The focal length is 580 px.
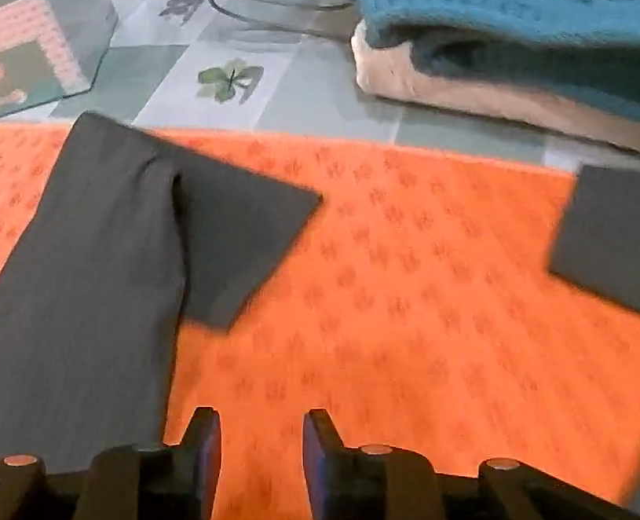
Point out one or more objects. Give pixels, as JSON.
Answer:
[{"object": "thin cable", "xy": [268, 5]}]

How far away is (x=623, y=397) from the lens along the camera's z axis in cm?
24.7

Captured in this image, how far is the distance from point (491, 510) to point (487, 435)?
0.593ft

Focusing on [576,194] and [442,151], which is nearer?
[576,194]

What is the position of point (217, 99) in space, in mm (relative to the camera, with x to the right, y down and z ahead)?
(-75, -120, 419)

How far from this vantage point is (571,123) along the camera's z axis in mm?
330

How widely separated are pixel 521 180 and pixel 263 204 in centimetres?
15.4

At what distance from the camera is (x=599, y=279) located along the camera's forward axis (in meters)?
0.278

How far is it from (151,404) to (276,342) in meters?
0.070

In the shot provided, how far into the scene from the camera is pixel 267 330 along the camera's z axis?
0.296m

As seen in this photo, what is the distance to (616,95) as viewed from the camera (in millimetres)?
286

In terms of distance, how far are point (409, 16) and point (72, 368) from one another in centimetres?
25.4

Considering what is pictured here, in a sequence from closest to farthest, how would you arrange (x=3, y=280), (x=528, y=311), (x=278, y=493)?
(x=278, y=493) < (x=528, y=311) < (x=3, y=280)

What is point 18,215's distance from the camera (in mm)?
380

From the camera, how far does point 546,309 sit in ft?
0.921

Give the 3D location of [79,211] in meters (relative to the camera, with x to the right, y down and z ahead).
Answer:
(-0.146, -0.030, 0.335)

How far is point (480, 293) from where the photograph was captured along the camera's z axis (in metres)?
0.292

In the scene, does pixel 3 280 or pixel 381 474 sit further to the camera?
pixel 3 280
